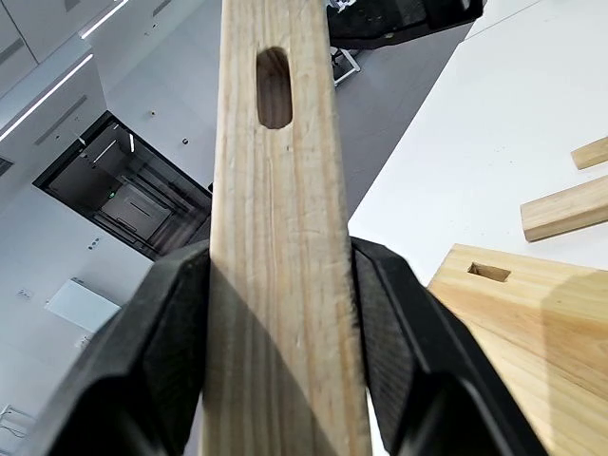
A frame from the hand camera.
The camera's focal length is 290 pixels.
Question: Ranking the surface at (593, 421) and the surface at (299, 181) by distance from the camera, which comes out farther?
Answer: the surface at (593, 421)

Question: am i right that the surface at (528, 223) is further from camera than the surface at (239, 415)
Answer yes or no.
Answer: yes

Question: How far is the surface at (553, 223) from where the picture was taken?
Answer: about 29.9 centimeters

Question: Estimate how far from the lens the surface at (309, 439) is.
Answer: about 6.7 centimeters

